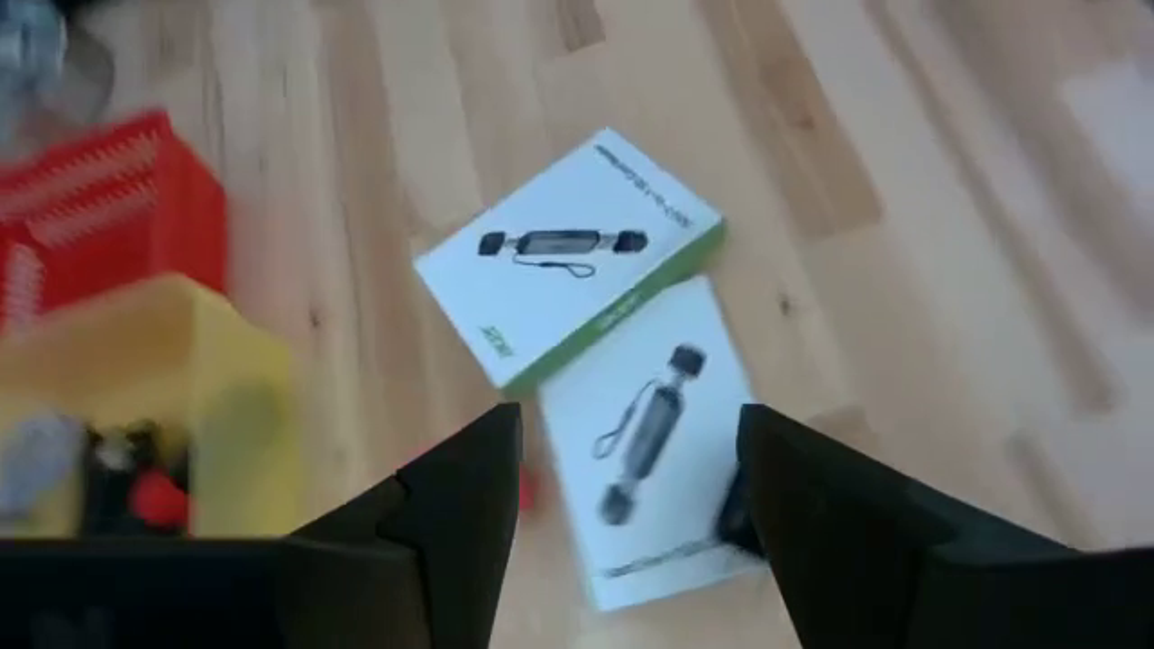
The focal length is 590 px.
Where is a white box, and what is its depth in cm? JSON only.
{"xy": [603, 219], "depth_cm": 25.6}
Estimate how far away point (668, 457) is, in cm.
22.7
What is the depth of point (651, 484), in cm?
22.5
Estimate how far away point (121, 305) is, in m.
0.253
